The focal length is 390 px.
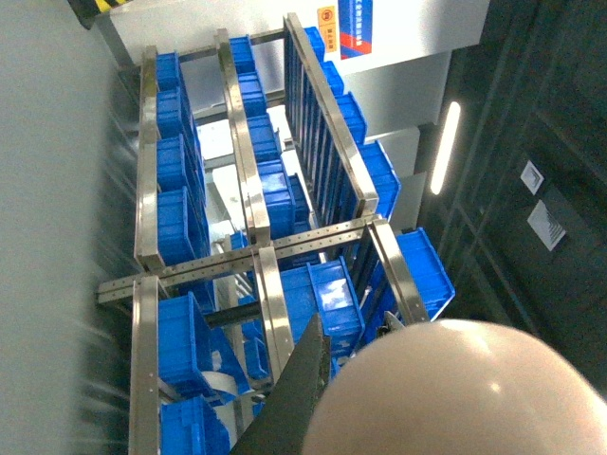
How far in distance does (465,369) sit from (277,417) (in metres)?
0.035

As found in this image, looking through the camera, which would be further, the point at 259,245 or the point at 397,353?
the point at 259,245

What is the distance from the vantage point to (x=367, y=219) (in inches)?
77.61

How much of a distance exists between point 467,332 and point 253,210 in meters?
1.889

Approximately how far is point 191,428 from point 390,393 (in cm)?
169.8

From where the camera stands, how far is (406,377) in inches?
2.59

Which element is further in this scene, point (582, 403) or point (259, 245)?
point (259, 245)

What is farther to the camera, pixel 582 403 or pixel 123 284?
pixel 123 284

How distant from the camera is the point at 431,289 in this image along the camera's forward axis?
65.67 inches

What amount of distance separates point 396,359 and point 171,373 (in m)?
1.691

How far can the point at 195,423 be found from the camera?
59.84 inches

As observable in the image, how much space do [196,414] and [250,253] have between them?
773mm

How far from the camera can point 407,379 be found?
0.215 feet

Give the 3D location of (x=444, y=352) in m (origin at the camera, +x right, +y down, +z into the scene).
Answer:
(0.023, 0.021, 0.068)

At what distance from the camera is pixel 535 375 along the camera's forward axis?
6.1cm

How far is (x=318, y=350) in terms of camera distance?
87mm

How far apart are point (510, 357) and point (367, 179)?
1.940m

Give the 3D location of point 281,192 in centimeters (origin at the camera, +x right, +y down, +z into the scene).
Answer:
(-17.3, -22.9, 202.7)

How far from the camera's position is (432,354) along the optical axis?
2.68 inches

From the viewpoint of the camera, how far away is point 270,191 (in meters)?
2.036

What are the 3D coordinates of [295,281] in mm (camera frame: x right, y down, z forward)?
(-85, 208, 1762)
